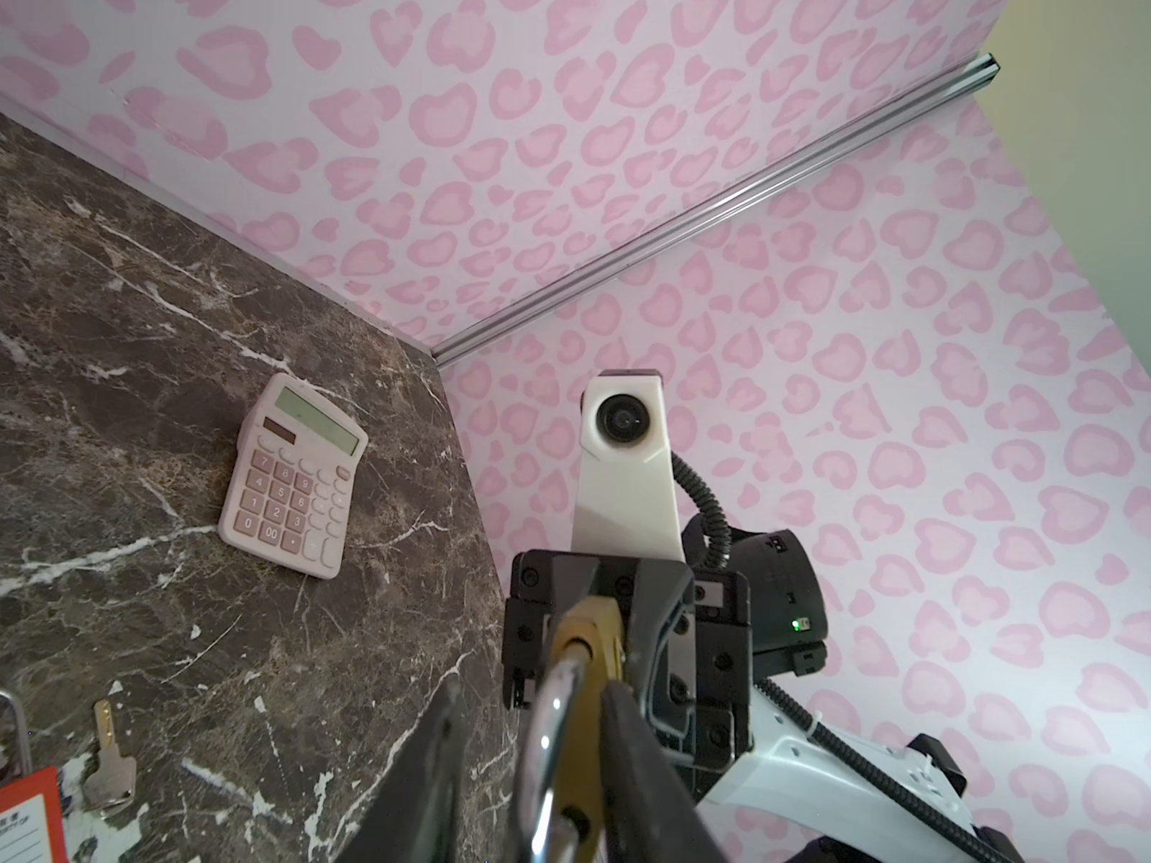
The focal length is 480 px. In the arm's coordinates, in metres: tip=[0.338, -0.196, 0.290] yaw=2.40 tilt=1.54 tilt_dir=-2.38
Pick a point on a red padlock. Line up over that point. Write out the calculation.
Red padlock: pixel (7, 825)
Going straight down, the gripper lands at: (523, 710)
Error right in the image ≈ 0.030 m, ignoring height (the point only appears left of the landing spot because of the viewpoint)
Error up in the image ≈ 0.044 m, ignoring height (the point only appears below the landing spot because of the viewpoint)
Image right, in the arm's axes = (cos(yaw), sin(yaw)) = (cos(2.40), sin(2.40)) = (-0.737, 0.675)
Image up, in the arm's axes = (-sin(yaw), cos(yaw)) = (-0.675, -0.737)
Move = error right × image right + error up × image up = 0.030 × (-0.737, 0.675) + 0.044 × (-0.675, -0.737) = (-0.052, -0.012) m
New position = tip + move = (0.338, -0.196) + (-0.052, -0.012) = (0.286, -0.208) m
Length of the move = √((-0.052)² + (-0.012)²) = 0.053 m
Lined up already (within 0.02 m)? 0.053 ≥ 0.02, so no
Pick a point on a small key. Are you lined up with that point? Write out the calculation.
Small key: pixel (108, 786)
Going straight down, the gripper lands at: (523, 710)
Error right in the image ≈ 0.066 m, ignoring height (the point only appears left of the landing spot because of the viewpoint)
Error up in the image ≈ 0.075 m, ignoring height (the point only appears below the landing spot because of the viewpoint)
Image right, in the arm's axes = (cos(yaw), sin(yaw)) = (cos(2.40), sin(2.40)) = (-0.737, 0.675)
Image up, in the arm's axes = (-sin(yaw), cos(yaw)) = (-0.675, -0.737)
Move = error right × image right + error up × image up = 0.066 × (-0.737, 0.675) + 0.075 × (-0.675, -0.737) = (-0.099, -0.011) m
New position = tip + move = (0.338, -0.196) + (-0.099, -0.011) = (0.239, -0.207) m
Length of the move = √((-0.099)² + (-0.011)²) = 0.100 m
Lined up (within 0.02 m)? 0.100 ≥ 0.02, so no
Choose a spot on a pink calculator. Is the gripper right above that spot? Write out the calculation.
Pink calculator: pixel (285, 516)
Going straight down, the gripper lands at: (523, 710)
Error right in the image ≈ 0.062 m, ignoring height (the point only appears left of the landing spot because of the viewpoint)
Error up in the image ≈ 0.261 m
Image right, in the arm's axes = (cos(yaw), sin(yaw)) = (cos(2.40), sin(2.40)) = (-0.737, 0.675)
Image up, in the arm's axes = (-sin(yaw), cos(yaw)) = (-0.675, -0.737)
Move = error right × image right + error up × image up = 0.062 × (-0.737, 0.675) + 0.261 × (-0.675, -0.737) = (-0.222, -0.151) m
New position = tip + move = (0.338, -0.196) + (-0.222, -0.151) = (0.116, -0.347) m
Length of the move = √((-0.222)² + (-0.151)²) = 0.268 m
Lined up (within 0.02 m)? 0.268 ≥ 0.02, so no
